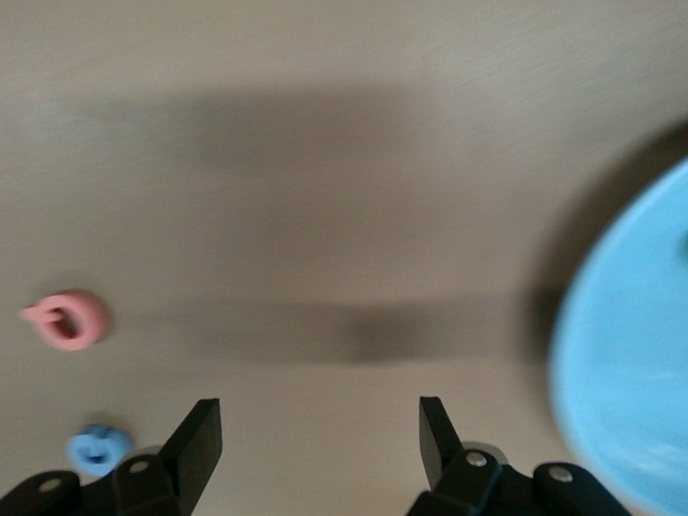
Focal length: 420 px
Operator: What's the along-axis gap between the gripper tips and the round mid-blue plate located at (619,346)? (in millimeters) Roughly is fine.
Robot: 20 mm
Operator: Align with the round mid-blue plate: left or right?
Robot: right
